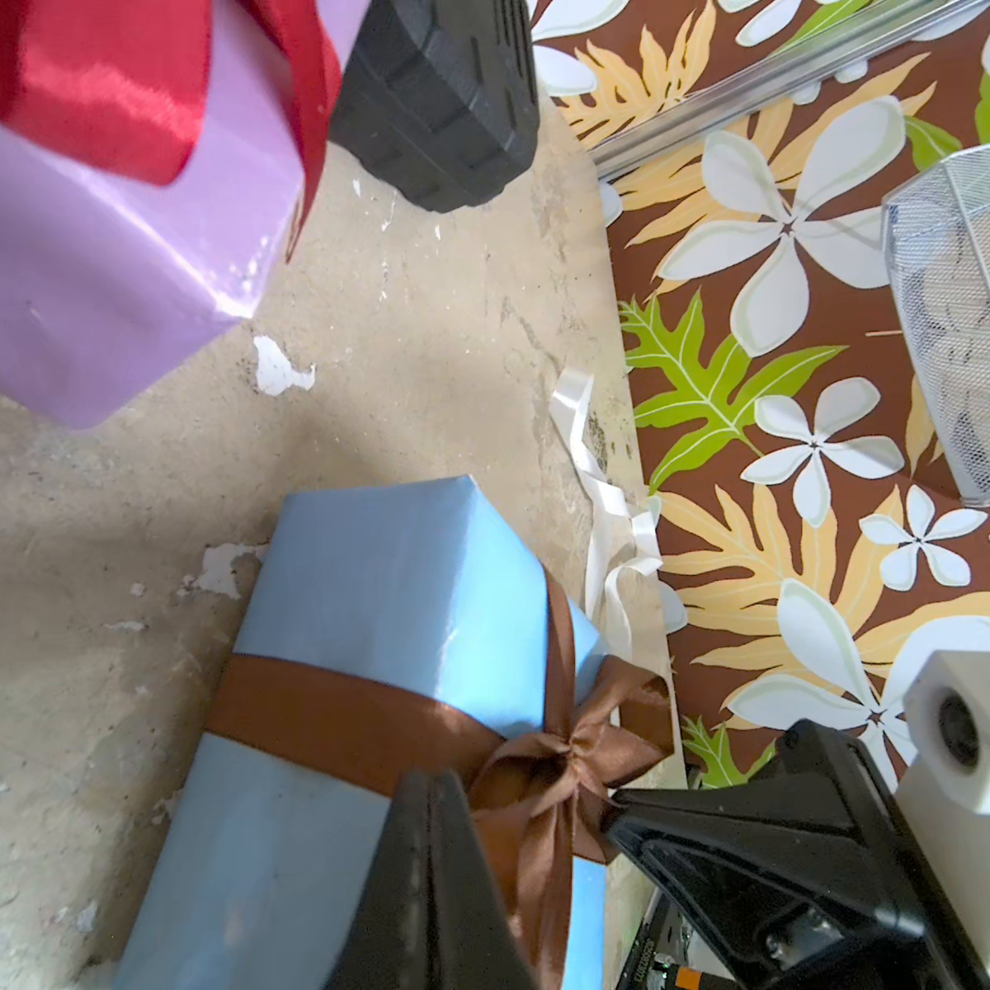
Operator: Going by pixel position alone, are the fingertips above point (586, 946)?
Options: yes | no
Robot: yes
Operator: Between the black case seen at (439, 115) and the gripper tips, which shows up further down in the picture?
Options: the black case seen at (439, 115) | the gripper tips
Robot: the gripper tips
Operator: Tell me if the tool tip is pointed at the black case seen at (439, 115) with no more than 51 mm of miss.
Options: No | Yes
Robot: No
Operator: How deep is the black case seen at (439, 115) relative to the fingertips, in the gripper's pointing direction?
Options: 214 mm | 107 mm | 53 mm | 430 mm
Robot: 214 mm
